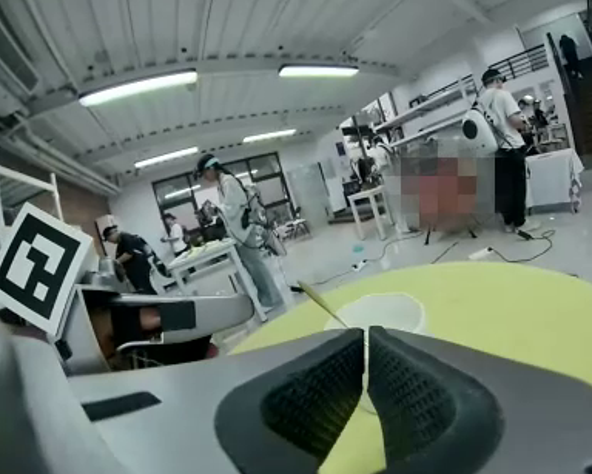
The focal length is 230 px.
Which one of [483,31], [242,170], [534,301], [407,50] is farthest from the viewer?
[242,170]

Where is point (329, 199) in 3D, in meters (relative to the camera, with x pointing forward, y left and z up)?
(5.174, -0.722, 0.827)

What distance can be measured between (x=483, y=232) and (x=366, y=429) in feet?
8.94

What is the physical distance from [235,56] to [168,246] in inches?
163.12

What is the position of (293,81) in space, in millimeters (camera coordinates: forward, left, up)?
(3535, 168, 2611)

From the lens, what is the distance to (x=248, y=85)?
133.74 inches

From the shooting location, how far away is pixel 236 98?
369.0 centimetres

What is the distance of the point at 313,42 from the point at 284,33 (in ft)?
1.62

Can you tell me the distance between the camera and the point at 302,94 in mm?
4104

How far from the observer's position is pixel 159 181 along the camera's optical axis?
5.09 meters

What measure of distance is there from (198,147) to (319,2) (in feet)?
12.69

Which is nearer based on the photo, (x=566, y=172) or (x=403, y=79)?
(x=566, y=172)

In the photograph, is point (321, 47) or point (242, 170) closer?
point (321, 47)

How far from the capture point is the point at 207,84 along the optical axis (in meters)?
3.07

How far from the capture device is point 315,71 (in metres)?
2.74

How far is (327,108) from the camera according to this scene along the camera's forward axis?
16.001 feet

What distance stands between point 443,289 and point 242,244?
214.1 centimetres

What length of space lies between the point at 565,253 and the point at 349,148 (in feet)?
15.44

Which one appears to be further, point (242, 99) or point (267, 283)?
point (242, 99)

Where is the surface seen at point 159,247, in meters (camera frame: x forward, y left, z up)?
(5.267, 3.091, -0.277)

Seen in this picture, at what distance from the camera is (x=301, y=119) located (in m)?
4.80

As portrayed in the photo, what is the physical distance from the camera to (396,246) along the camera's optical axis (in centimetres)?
285.3

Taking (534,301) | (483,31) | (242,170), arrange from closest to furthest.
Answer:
(534,301) → (483,31) → (242,170)
